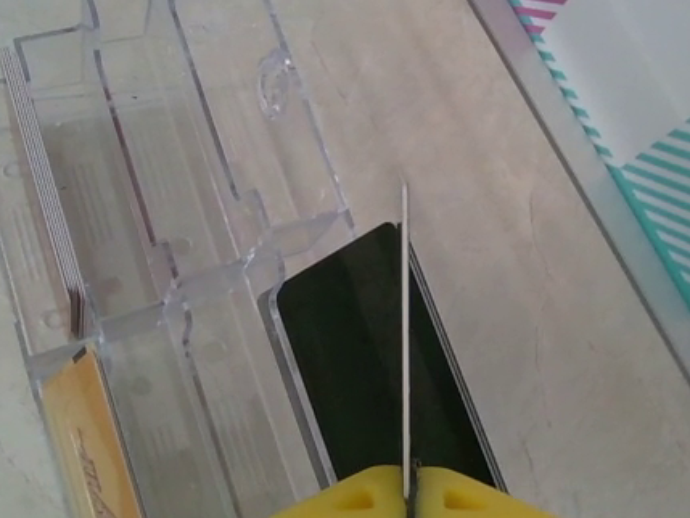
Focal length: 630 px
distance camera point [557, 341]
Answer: 280 millimeters
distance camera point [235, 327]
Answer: 253 millimeters
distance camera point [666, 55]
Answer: 273 millimeters
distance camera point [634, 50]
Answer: 289 millimeters
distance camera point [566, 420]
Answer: 269 millimeters
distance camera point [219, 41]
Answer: 291 millimeters
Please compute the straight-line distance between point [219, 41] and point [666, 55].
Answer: 202 millimeters
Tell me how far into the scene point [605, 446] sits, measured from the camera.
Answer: 269 millimeters
